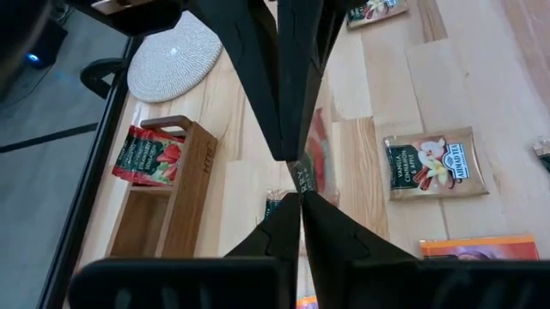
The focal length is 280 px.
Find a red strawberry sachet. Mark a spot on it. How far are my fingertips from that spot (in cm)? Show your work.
Where the fingertips would meet: pixel (302, 206), depth ≈ 11.0 cm
Red strawberry sachet: pixel (148, 161), depth ≈ 31.8 cm
Ahead = object depth - fingertip depth = 31.8 - 11.0 = 20.8 cm
Right of the fingertips ≈ -15.8 cm
Down from the fingertips ≈ -1.5 cm
Straight-line distance = √(ahead² + right² + down²) = √(20.8² + (-15.8)² + (-1.5)²) = 26.2 cm
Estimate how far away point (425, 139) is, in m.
0.261
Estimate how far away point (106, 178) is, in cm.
42.5
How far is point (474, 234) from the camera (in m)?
0.219
